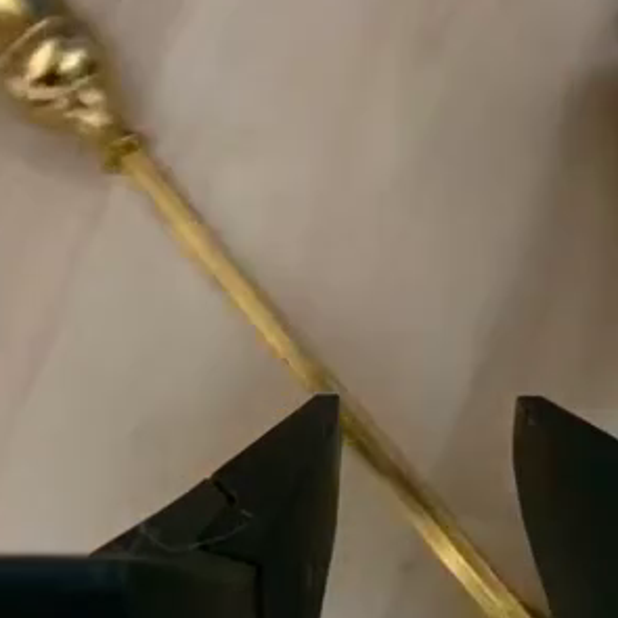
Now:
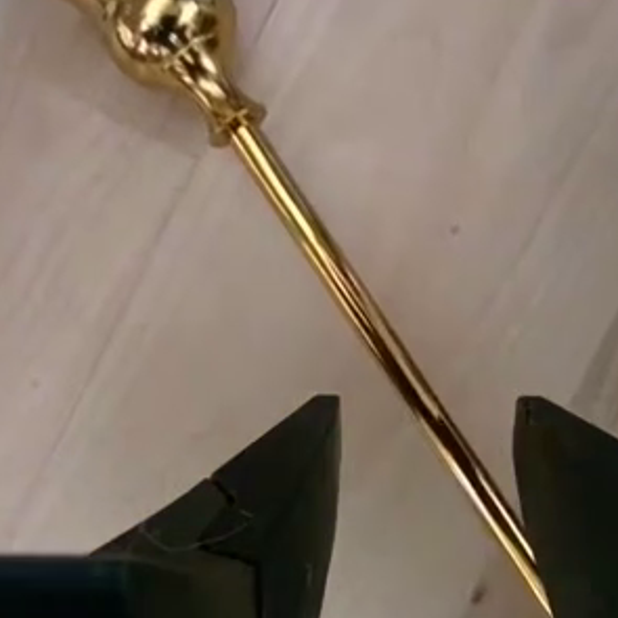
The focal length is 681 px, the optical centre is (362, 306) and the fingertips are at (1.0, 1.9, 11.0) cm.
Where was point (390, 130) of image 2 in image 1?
[275, 149]
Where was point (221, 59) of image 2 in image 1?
[106, 96]
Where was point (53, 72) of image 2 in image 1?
out of view
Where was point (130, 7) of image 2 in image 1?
[17, 59]
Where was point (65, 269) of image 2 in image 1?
out of view
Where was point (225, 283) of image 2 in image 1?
[138, 300]
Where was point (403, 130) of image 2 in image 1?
[287, 149]
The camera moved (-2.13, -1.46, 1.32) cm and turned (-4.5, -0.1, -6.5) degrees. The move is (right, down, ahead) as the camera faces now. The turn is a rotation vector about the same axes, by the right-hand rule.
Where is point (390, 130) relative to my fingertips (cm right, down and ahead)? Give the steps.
Same point in image 1: (275, 149)
Lens distortion: small
Corrected for the turn = (275, 149) rotated by (4.5, 0.1, 6.5) degrees = (296, 83)
Shift in x = 296 - 390 = -94 px
Pixels from centre = 296 - 362 = -66 px
Depth = (focal length * move right - pixels from centre * move ahead) / shift = (681 * (-2.13) - (-66) * 1.32) / (-94) = (-1450.53 - (-87.12)) / (-94) = -1363.41 / (-94) = 14.5 cm
Right of the camera = (x - centre x) * depth / focal length = (390 - 362) * 14.5 / 681 = 0.6 cm
Down from the camera = (y - centre y) * depth / focal length = (130 - 306) * 14.5 / 681 = -3.7 cm
From the fingertips = (right, down, depth) - fingertips = (0.6, -3.7, 14.5) - (1.0, 1.9, 11.0) = (-0.4, -5.6, 3.5) cm
Between the fingers? no
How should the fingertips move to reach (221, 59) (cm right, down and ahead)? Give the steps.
Same point in image 1: (106, 96)
Lens distortion: small
Corrected for the turn = (106, 96) rotated by (4.5, 0.1, 6.5) degrees = (129, 7)
Shift in x = 129 - 221 = -92 px
Pixels from centre = 129 - 362 = -233 px
Depth = (focal length * move right - pixels from centre * move ahead) / shift = (681 * (-2.13) - (-233) * 1.32) / (-92) = (-1450.53 - (-307.56)) / (-92) = -1142.97 / (-92) = 12.4 cm
Right of the camera = (x - centre x) * depth / focal length = (221 - 362) * 12.4 / 681 = -2.6 cm
Down from the camera = (y - centre y) * depth / focal length = (59 - 306) * 12.4 / 681 = -4.5 cm
From the fingertips = (right, down, depth) - fingertips = (-2.6, -4.5, 12.4) - (1.0, 1.9, 11.0) = (-3.6, -6.4, 1.4) cm
Between the fingers? no
